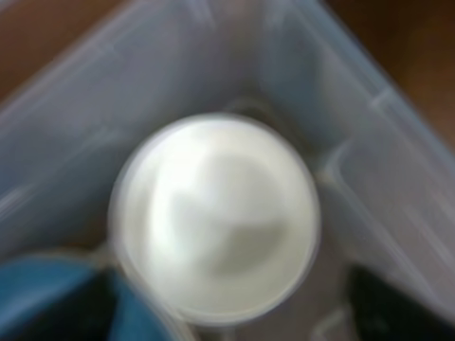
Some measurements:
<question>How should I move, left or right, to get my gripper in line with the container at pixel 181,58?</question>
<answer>Left, as far as I can tell.</answer>
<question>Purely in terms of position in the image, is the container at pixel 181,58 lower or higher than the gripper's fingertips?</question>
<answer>In the image, the container at pixel 181,58 appears higher than the gripper's fingertips.</answer>
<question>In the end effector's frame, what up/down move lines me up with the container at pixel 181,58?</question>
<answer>Go 44 millimeters up.</answer>
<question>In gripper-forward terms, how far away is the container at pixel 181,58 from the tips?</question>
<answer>I'd say 204 millimeters.</answer>
